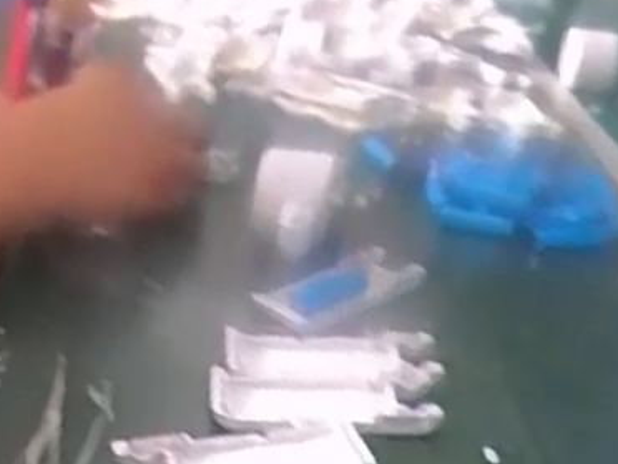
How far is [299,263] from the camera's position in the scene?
0.674 meters

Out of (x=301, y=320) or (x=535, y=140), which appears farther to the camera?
(x=535, y=140)

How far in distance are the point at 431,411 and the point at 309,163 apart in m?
0.203

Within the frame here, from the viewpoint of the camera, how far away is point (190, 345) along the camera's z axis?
0.594 m

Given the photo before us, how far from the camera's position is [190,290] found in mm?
648

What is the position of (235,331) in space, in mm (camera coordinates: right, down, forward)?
(-38, 51, 601)

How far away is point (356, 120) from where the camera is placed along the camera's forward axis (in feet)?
2.994

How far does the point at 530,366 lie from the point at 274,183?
20.0cm

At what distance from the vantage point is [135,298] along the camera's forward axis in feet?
2.104

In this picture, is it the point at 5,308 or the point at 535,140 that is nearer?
the point at 5,308

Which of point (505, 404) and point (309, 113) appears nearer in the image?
point (505, 404)

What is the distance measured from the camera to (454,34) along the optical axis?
1.124m

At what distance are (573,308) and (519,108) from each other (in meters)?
0.367

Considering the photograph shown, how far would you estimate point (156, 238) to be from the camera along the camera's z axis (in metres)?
0.691

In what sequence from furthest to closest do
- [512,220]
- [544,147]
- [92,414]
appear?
1. [544,147]
2. [512,220]
3. [92,414]

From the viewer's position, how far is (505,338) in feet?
1.989

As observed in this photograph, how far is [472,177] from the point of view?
0.785m

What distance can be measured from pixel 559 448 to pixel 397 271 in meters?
0.168

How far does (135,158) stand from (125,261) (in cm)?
9.2

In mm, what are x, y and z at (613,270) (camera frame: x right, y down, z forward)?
(187, 24, 703)

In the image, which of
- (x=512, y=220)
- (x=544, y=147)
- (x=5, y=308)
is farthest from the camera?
(x=544, y=147)

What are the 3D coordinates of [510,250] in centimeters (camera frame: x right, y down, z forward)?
(12.9, 1.2, 73.5)

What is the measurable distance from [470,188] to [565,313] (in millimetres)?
164
